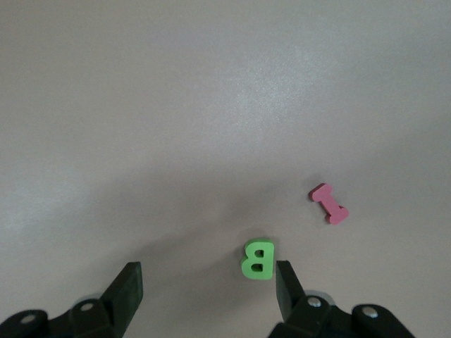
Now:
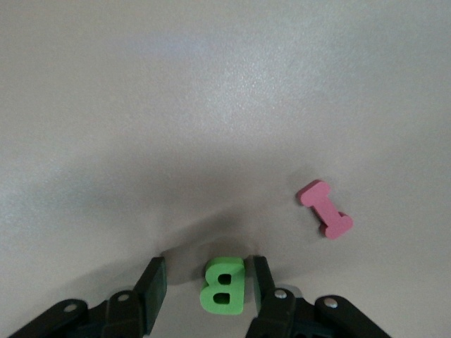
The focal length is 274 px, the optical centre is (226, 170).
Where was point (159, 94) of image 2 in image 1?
[212, 125]
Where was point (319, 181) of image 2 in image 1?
[324, 184]
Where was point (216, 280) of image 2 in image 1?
[253, 254]
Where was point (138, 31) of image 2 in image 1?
[198, 83]
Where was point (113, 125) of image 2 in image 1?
[180, 147]
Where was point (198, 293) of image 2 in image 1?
[240, 264]
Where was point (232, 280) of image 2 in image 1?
[264, 254]
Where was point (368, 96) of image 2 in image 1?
[357, 124]
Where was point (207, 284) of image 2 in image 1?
[247, 257]
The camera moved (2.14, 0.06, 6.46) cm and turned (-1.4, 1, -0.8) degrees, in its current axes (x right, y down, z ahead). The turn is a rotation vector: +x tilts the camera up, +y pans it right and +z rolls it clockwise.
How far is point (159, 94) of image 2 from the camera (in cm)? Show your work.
Match in image 1: (212, 125)
Lens distortion: small
Without the rotation = (212, 125) rotated by (1.4, -1, 0.8) degrees = (208, 118)
Shift in x = 208 - 159 = 49 px
Pixels from centre = 208 - 226 = -18 px
Depth = (focal length * move right - pixels from centre * move ahead) / shift = (274 * 2.14 - (-18) * 6.46) / 49 = (586.36 - (-116.28)) / 49 = 702.64 / 49 = 14.3 cm
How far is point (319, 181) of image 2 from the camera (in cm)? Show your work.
Match in image 1: (324, 184)
Lens distortion: small
Without the rotation = (324, 184) rotated by (1.4, -1, 0.8) degrees = (318, 179)
Shift in y = 179 - 181 = -2 px, too small to triangulate
Depth ~ 14.4 cm
